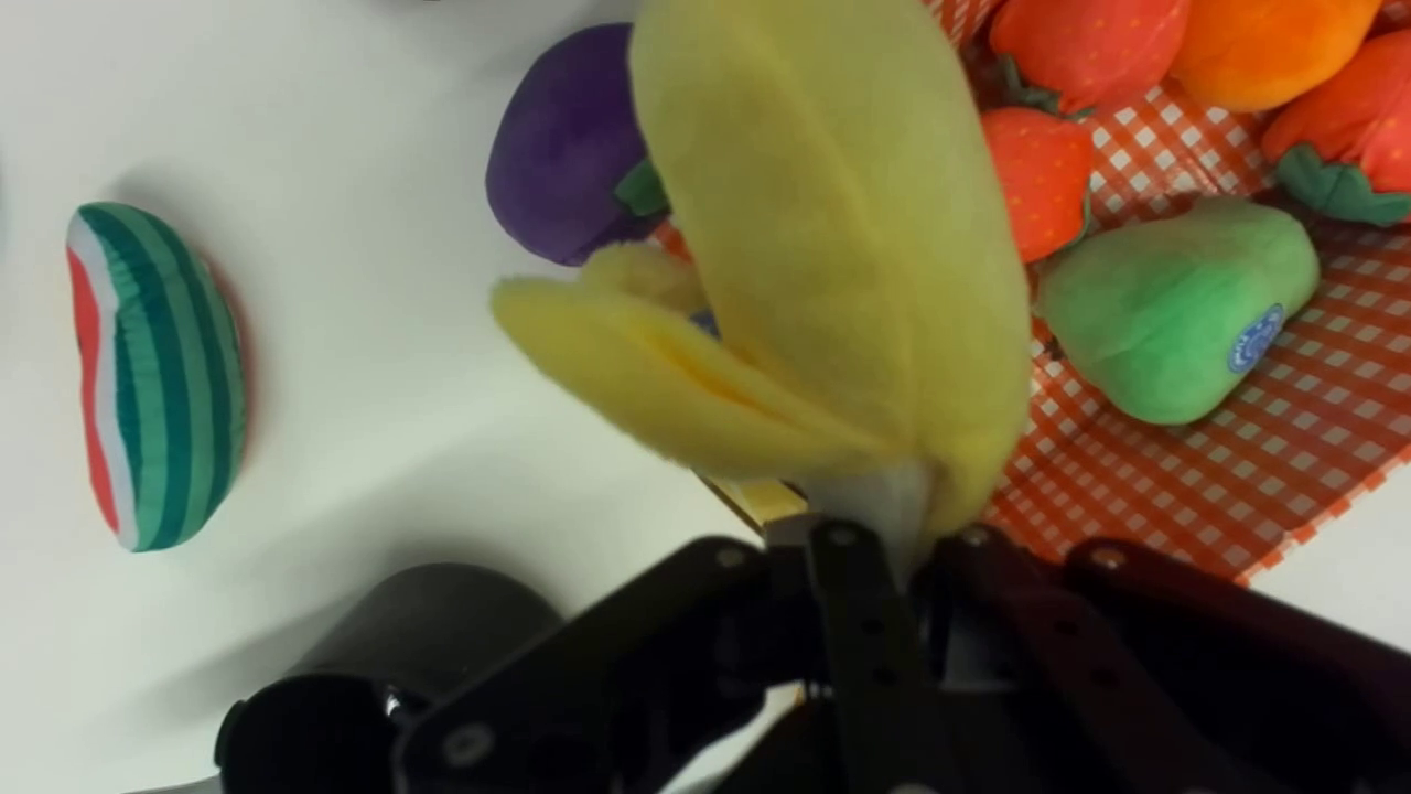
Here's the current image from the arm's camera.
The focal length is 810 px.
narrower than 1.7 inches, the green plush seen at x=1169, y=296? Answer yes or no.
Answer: No
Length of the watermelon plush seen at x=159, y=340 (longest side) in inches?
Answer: ~4.9 inches
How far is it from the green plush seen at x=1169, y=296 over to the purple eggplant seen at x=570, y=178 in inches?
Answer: ~7.1 inches
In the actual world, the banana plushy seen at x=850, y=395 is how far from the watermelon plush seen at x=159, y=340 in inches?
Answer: ~10.5 inches
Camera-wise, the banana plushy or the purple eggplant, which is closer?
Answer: The banana plushy
